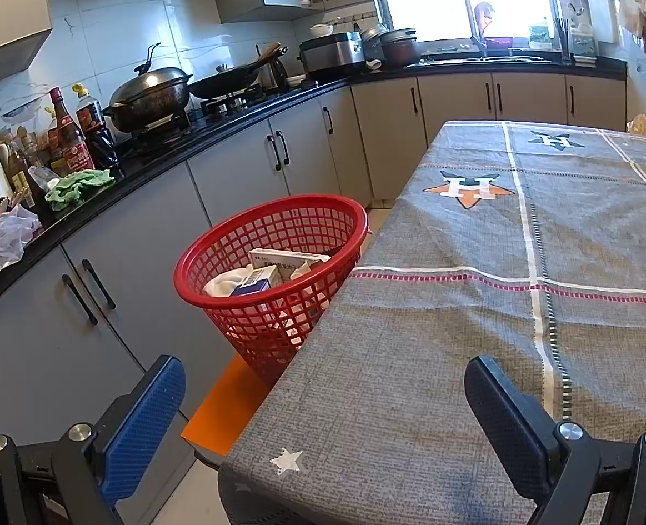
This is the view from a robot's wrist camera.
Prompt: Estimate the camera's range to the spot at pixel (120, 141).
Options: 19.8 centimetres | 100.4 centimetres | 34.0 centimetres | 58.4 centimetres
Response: 100.4 centimetres

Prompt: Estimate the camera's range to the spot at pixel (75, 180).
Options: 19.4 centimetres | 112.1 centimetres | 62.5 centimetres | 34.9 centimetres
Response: 62.5 centimetres

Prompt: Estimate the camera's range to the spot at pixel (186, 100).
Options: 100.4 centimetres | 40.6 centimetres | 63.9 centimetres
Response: 100.4 centimetres

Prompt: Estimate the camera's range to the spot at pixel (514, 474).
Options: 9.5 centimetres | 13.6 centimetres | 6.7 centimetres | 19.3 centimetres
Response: 6.7 centimetres

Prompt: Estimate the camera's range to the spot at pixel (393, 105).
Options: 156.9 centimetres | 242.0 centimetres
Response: 156.9 centimetres

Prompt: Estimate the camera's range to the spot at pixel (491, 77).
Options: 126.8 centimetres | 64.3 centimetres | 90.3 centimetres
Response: 126.8 centimetres

